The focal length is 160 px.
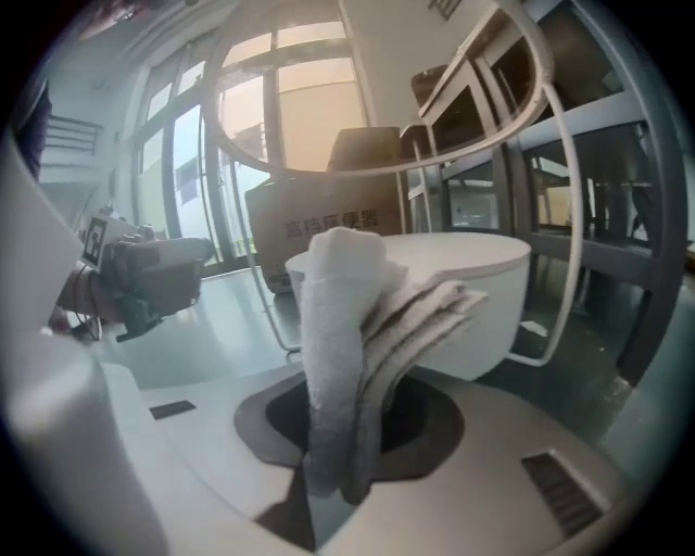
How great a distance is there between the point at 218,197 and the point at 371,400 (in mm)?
2202

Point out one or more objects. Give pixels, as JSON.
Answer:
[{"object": "folded white cloth", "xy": [350, 314]}]

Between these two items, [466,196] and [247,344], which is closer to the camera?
[247,344]

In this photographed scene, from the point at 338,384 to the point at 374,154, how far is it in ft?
2.674

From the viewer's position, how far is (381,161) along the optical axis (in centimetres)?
62.6

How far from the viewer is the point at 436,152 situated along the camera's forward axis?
572 millimetres

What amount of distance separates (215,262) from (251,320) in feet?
5.502

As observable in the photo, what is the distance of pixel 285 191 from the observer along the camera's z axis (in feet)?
2.033

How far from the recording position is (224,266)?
5.291 ft

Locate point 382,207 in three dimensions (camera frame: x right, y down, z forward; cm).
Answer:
(13.6, -30.4, 66.6)

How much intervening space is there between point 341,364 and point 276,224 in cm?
72.5

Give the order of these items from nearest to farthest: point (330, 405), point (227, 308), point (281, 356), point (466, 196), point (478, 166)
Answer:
point (330, 405) < point (281, 356) < point (478, 166) < point (227, 308) < point (466, 196)

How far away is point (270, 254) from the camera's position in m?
0.689

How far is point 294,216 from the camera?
65.2 cm

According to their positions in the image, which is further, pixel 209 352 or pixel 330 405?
pixel 209 352

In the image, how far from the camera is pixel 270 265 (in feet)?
2.304

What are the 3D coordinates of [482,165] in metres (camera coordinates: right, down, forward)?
(0.410, -0.354, 0.369)

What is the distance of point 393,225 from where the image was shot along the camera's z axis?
0.688 m
